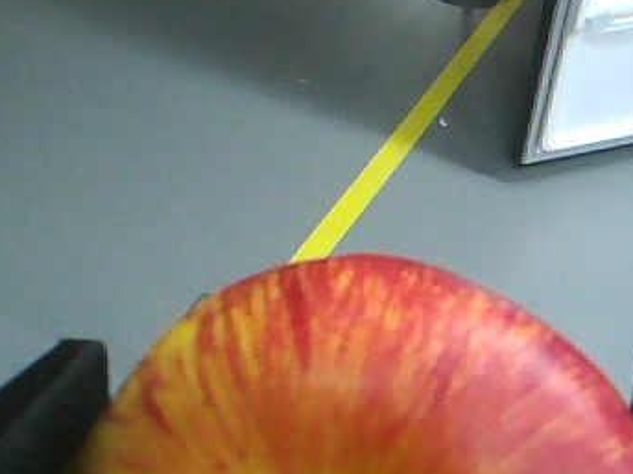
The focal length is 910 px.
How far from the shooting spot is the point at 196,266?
164.9 cm

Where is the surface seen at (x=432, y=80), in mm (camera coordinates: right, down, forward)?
(261, -354, 2024)

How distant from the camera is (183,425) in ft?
0.313

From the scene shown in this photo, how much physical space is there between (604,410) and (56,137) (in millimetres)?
1898

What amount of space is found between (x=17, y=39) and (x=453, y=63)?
1006 mm

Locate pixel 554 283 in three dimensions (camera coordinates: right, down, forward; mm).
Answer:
(424, 83, 1610)

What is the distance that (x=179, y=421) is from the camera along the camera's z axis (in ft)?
0.314

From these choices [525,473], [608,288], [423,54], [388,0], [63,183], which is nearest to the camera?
[525,473]

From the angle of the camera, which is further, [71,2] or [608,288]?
[71,2]

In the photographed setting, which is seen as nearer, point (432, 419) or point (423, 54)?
point (432, 419)

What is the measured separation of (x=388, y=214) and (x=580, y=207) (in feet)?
1.229

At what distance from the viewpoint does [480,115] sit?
193.5 cm

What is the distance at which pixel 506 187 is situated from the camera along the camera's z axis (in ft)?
5.836

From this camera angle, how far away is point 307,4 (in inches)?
88.21

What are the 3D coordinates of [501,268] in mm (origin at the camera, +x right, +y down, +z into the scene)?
(333, 58, 1635)

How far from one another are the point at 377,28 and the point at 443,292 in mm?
2130

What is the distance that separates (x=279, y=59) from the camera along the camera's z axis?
81.80 inches

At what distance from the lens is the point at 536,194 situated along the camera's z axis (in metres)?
1.762

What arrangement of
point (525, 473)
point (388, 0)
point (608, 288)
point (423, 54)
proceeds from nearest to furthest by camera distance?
point (525, 473)
point (608, 288)
point (423, 54)
point (388, 0)

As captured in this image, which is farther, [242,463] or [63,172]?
[63,172]

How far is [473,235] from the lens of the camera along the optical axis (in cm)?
169.2

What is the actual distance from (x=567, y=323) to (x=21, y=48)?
136.4cm

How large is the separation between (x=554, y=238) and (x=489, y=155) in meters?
0.251
